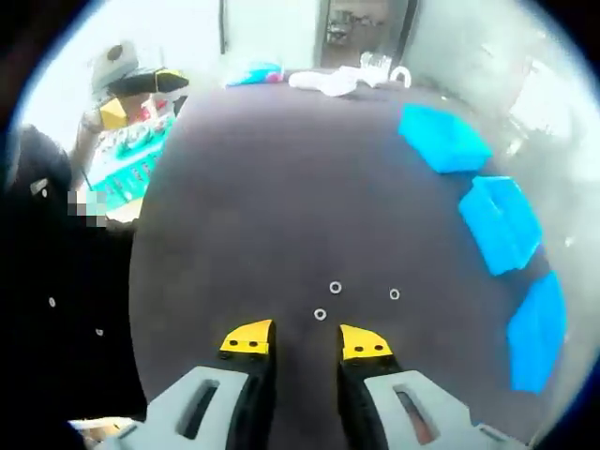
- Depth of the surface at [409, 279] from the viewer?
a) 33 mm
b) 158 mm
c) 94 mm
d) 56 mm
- b
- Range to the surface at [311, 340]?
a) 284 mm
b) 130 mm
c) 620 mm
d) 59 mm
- b
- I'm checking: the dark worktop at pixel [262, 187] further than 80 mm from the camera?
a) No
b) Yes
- b
